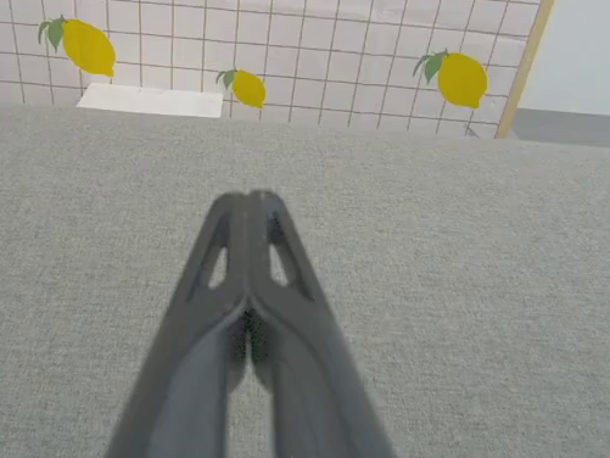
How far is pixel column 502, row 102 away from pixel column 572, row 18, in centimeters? 25.7 cm.
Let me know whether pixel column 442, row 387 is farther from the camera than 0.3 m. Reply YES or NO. NO.
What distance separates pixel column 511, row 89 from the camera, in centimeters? 94.7 cm.
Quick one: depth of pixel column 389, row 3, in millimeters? 849 mm.
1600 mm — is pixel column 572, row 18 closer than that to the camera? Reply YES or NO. YES.
